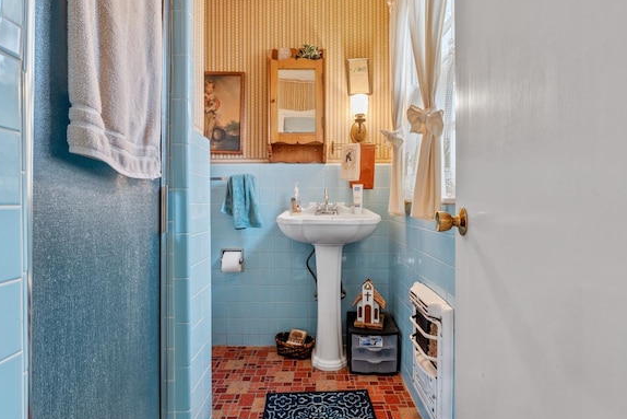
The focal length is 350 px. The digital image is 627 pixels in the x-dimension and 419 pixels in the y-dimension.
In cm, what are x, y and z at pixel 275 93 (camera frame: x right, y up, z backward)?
(-27, 83, -248)

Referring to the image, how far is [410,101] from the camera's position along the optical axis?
1.99 meters

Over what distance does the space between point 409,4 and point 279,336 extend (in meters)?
2.14

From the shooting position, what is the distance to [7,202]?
49 centimetres

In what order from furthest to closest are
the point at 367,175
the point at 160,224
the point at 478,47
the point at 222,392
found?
1. the point at 367,175
2. the point at 222,392
3. the point at 160,224
4. the point at 478,47

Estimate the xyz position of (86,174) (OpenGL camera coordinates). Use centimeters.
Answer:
(-56, 9, -86)

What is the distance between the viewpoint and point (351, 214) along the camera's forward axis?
2.25 m

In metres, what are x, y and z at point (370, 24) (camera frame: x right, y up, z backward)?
(0.41, 1.33, -2.48)

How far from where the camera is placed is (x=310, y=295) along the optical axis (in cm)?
246

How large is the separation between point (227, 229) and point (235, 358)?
0.87 metres

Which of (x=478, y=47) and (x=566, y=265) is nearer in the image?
(x=566, y=265)

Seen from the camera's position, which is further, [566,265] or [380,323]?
[380,323]

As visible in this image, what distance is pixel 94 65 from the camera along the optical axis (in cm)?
80

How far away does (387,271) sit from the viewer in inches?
96.1

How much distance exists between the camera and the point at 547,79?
1.40 feet

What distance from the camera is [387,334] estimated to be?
201cm

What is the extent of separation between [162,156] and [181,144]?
8 cm

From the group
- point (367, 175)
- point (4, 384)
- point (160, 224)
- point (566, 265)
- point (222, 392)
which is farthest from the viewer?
point (367, 175)

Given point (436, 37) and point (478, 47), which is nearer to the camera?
point (478, 47)

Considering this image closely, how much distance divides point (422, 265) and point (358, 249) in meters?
0.81

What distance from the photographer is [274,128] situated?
8.11 ft

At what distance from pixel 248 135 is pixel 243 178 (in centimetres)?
37

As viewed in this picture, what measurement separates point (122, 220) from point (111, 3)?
0.56 meters
